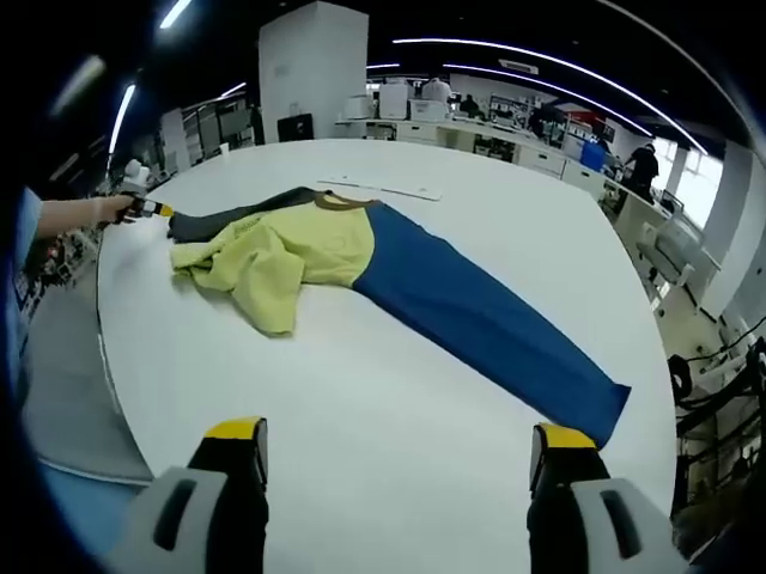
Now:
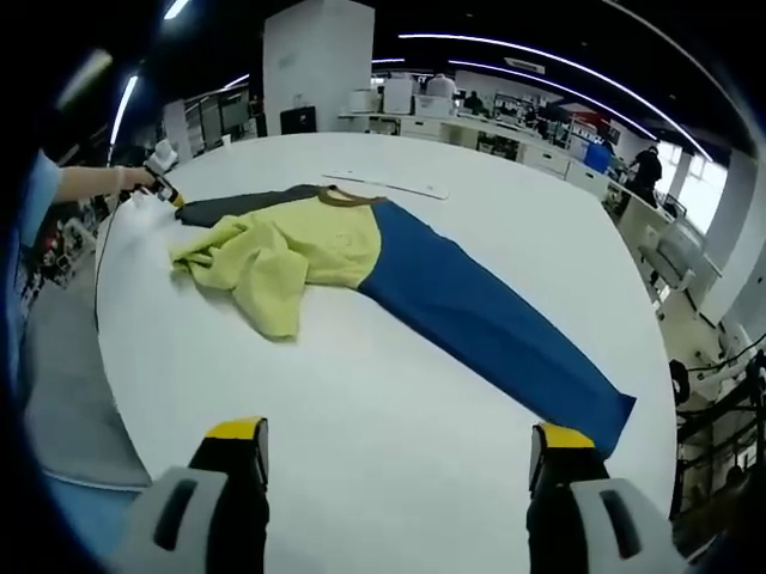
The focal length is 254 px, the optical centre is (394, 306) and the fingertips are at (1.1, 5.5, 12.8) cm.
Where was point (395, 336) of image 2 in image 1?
[390, 333]
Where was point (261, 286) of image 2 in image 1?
[259, 285]
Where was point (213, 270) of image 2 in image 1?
[213, 273]
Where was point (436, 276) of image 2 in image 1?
[427, 273]
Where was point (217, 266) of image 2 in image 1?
[217, 268]
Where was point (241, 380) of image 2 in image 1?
[239, 376]
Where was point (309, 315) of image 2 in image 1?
[305, 313]
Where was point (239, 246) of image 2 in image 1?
[238, 249]
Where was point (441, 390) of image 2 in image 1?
[434, 383]
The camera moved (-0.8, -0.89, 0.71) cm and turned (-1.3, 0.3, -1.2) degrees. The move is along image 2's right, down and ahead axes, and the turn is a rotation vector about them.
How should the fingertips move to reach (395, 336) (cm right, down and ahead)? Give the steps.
Match in image 1: (390, 333)
Lens distortion: small
Corrected for the turn = (390, 333) rotated by (1.3, -0.3, 1.2) degrees = (388, 327)
Disparity in y = 327 - 336 = -9 px, too small to triangulate
Depth ~ 21.9 cm
Right of the camera = (x - centre x) * depth / focal length = (395 - 394) * 21.9 / 254 = 0.1 cm
Down from the camera = (y - centre y) * depth / focal length = (336 - 306) * 21.9 / 254 = 2.6 cm
From the fingertips = (right, down, depth) - fingertips = (0.1, 2.6, 21.9) - (1.1, 5.5, 12.8) = (-1.0, -2.9, 9.1) cm
Would the fingertips close on that exact spot? no
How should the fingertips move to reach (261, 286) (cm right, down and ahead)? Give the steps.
Match in image 1: (259, 285)
Lens distortion: small
Corrected for the turn = (259, 285) rotated by (1.3, -0.3, 1.2) degrees = (258, 276)
Disparity in y = 276 - 286 = -10 px
Pixels from centre = 276 - 306 = -30 px
Depth = (focal length * move down - pixels from centre * move ahead) / disparity = (254 * (-0.89) - (-30) * 0.71) / (-10) = (-226.06 - (-21.3)) / (-10) = -204.76 / (-10) = 20.5 cm
Right of the camera ~ -12.0 cm
Down from the camera ~ -1.9 cm
From the fingertips = (right, down, depth) - fingertips = (-12.0, -1.9, 20.5) - (1.1, 5.5, 12.8) = (-13.1, -7.4, 7.7) cm
Would the fingertips close on that exact spot? no
